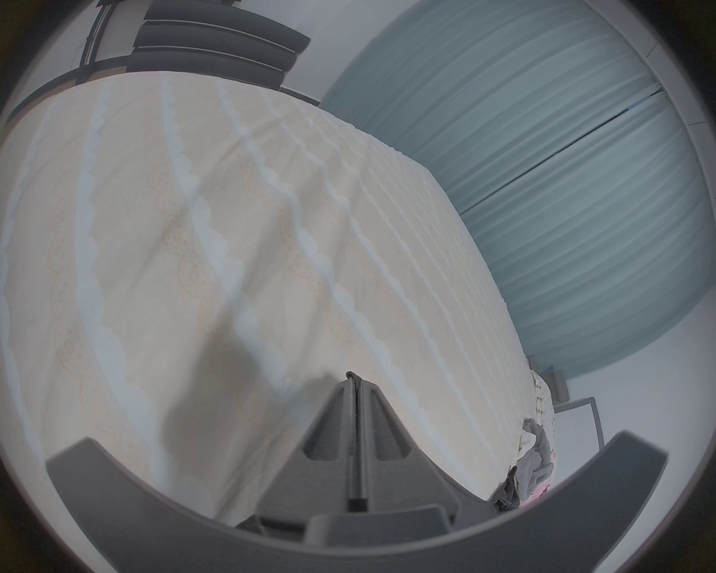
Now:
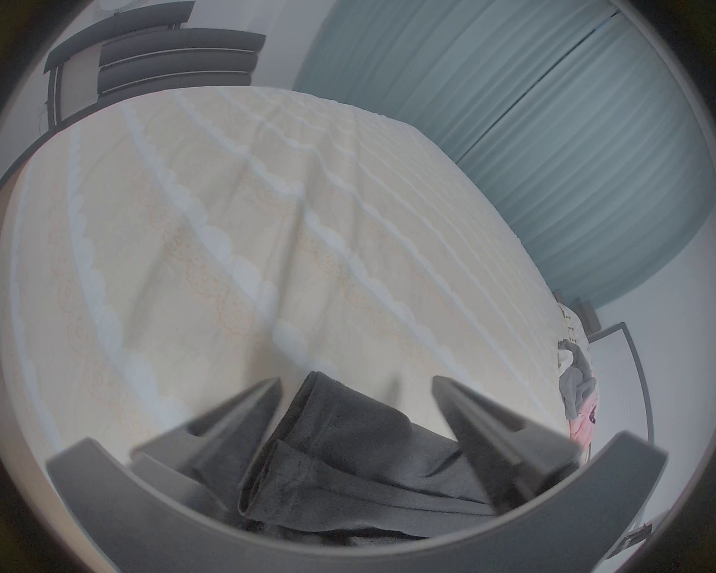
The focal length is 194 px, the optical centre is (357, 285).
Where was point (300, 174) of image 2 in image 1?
[255, 234]
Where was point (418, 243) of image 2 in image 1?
[394, 345]
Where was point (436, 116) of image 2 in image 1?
[452, 163]
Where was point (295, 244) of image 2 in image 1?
[208, 370]
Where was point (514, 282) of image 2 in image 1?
[493, 366]
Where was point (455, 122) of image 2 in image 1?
[469, 173]
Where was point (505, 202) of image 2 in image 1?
[500, 263]
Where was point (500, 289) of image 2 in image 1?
[477, 382]
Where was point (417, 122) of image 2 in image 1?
[432, 165]
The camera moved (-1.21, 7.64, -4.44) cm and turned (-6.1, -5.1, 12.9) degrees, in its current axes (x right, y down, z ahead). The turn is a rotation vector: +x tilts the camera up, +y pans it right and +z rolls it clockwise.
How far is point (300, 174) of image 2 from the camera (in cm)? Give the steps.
Same point in image 1: (255, 234)
Lens distortion: too large to triangulate
Depth by eye ≈ 17.2 cm
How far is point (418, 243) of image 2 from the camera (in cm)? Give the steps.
Same point in image 1: (394, 345)
Lens distortion: small
Corrected for the turn = (394, 345) rotated by (6.1, 5.1, -12.9) degrees = (421, 313)
Disparity in y = 313 - 243 = 70 px
Pixels from centre = 313 - 285 = 28 px
Depth = (focal length × move down - pixels from centre × move ahead) / disparity = (194 × 7.64 - 28 × (-4.44)) / 70 = (1482.16 - (-124.32)) / 70 = 1606.48 / 70 = 22.9 cm
